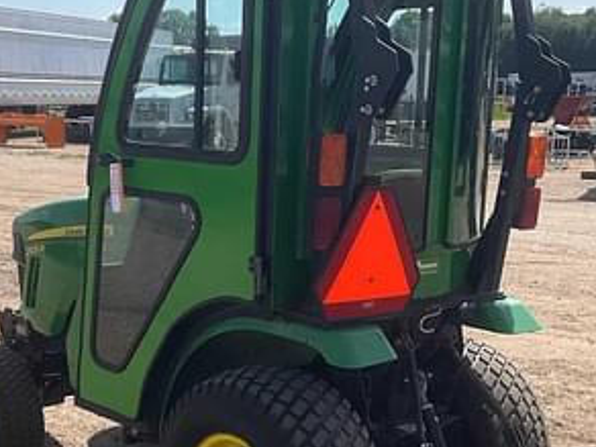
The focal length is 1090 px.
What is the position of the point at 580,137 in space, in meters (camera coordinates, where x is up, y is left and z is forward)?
(1.85, -6.14, 23.79)

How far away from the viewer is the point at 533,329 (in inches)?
162

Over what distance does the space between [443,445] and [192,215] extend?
118 cm

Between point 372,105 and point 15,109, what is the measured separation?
1047 inches

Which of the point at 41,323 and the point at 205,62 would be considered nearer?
the point at 205,62

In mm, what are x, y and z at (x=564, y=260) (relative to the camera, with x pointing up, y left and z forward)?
(-356, -2571, 10473)

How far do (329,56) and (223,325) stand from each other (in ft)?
3.23

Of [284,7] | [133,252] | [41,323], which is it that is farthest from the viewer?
[41,323]

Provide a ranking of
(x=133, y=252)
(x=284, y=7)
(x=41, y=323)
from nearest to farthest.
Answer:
1. (x=284, y=7)
2. (x=133, y=252)
3. (x=41, y=323)

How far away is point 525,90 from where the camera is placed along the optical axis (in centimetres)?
393

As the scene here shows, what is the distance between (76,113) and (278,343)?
27.3 metres

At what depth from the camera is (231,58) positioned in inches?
141

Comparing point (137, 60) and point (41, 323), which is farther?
point (41, 323)

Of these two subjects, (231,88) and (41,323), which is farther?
(41,323)

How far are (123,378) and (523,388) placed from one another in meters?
1.54

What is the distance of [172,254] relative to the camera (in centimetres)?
389

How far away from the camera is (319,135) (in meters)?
3.46

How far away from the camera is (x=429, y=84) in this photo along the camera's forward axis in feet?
12.6

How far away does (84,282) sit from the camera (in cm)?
437

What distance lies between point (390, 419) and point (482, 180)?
0.98 metres

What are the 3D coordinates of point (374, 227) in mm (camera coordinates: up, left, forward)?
(-14, -237, 3375)

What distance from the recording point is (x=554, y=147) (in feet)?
75.7

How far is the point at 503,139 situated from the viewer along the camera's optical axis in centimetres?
414
